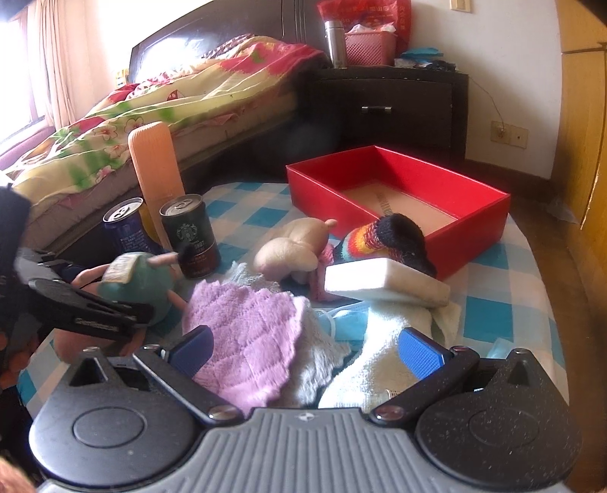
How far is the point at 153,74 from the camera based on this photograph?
1.33 meters

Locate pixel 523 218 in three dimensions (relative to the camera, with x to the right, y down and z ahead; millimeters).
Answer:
(812, -166, 814)

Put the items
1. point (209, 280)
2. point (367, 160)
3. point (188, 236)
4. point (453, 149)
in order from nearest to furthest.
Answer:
point (188, 236) < point (209, 280) < point (367, 160) < point (453, 149)

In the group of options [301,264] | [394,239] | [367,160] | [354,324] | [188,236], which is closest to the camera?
[394,239]

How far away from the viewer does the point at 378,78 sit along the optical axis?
26.59 inches

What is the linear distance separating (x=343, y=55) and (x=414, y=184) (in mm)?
656

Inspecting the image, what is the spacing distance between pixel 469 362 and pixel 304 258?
0.20 m

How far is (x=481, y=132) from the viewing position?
3.010ft

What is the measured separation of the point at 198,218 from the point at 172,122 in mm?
356

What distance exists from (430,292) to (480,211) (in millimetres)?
132

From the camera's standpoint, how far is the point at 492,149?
0.93 metres

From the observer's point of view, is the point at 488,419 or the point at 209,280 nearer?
the point at 488,419

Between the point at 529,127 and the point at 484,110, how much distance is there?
0.22 meters

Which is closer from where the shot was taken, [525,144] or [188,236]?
[188,236]

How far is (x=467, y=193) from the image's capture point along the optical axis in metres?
0.34

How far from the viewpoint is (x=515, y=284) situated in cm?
25.9

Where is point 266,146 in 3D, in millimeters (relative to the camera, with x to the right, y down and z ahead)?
(-114, -338, 763)

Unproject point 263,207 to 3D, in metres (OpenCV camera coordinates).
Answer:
(-0.073, -0.095, 0.472)

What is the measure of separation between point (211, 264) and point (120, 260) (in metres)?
0.12

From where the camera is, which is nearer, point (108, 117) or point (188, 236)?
point (188, 236)

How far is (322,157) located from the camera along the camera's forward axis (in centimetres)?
45.0

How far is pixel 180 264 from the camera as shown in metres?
0.33

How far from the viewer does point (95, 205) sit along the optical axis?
0.38 metres
